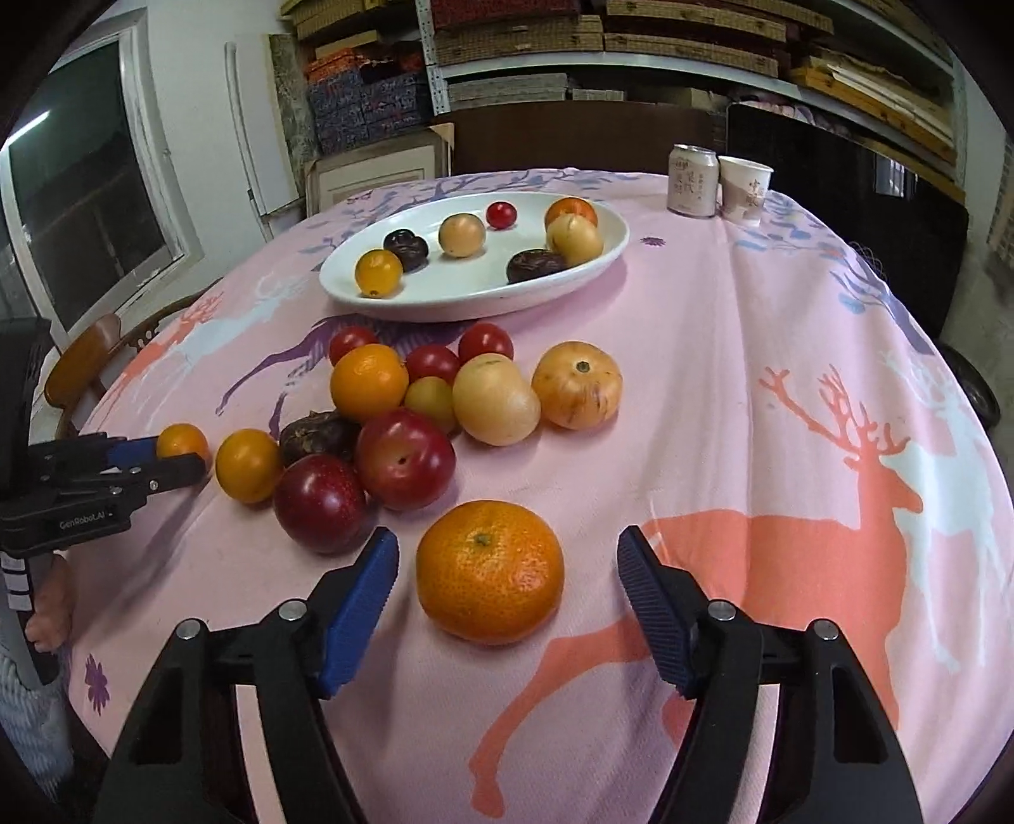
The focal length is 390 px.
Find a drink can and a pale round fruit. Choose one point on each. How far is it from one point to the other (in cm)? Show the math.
Drink can: pixel (691, 164), depth ≈ 34.1 cm
Pale round fruit: pixel (498, 410), depth ≈ 15.8 cm
Offset across the image ≈ 37.6 cm
Depth offset = 34.1 - 15.8 = 18.3 cm
Distance = sqrt(offset across the image^2 + depth offset^2) = sqrt(37.6^2 + 18.3^2) = 41.8 cm
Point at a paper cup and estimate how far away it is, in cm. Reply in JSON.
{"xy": [744, 179], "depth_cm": 32.7}
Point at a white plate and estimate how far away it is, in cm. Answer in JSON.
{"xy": [445, 302], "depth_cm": 20.6}
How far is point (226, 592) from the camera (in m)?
0.133
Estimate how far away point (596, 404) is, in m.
0.164
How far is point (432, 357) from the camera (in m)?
0.193
